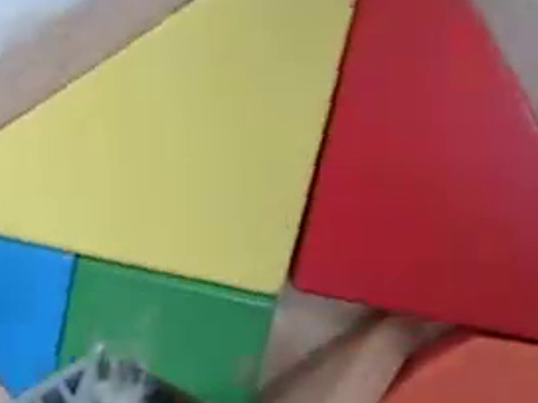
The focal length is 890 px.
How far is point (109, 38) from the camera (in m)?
0.147
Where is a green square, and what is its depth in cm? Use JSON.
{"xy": [198, 332], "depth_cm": 15.7}
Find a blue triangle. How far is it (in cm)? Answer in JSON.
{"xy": [0, 289], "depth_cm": 15.6}
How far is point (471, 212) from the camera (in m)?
0.152
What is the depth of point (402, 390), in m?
0.160
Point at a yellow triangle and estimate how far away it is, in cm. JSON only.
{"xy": [169, 164], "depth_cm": 15.0}
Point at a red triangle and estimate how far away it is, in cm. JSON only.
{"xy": [446, 210], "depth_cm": 15.2}
